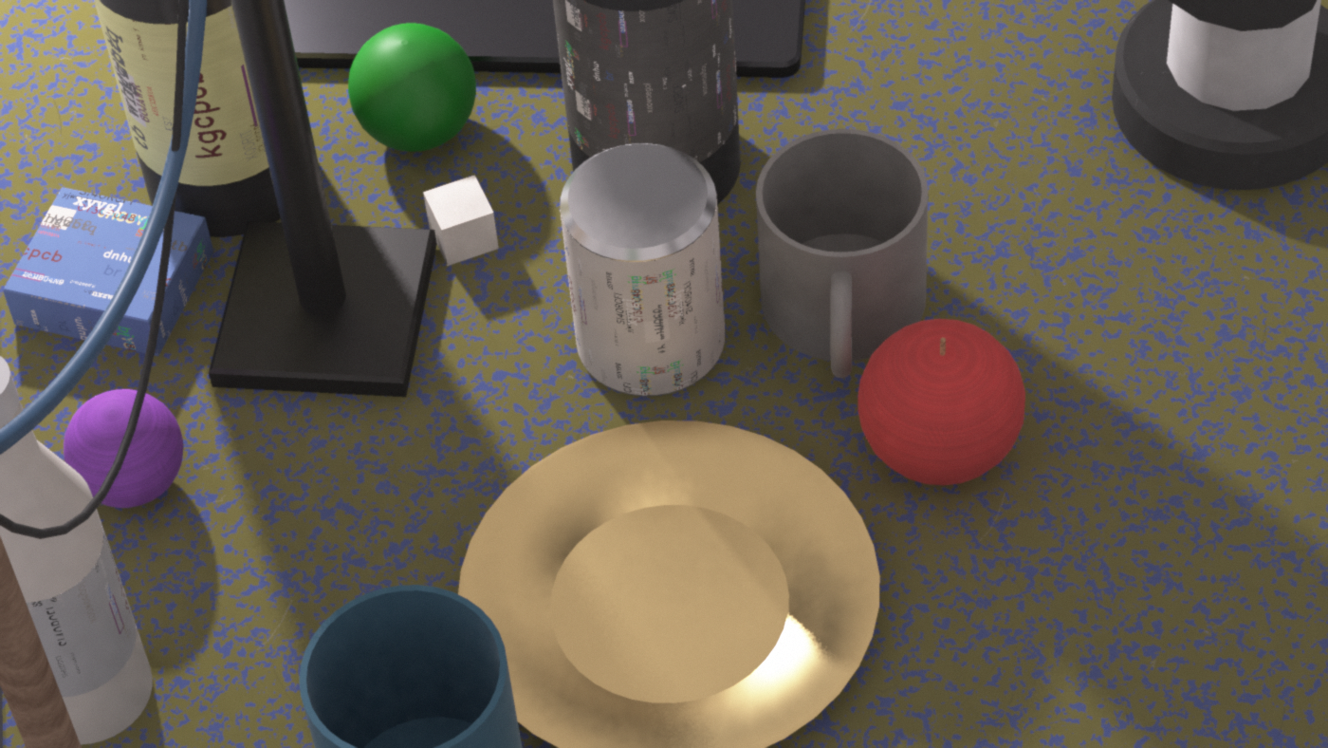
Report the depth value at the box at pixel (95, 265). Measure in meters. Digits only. 1.55
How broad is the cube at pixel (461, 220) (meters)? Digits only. 0.03
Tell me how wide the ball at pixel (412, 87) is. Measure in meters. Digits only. 0.07
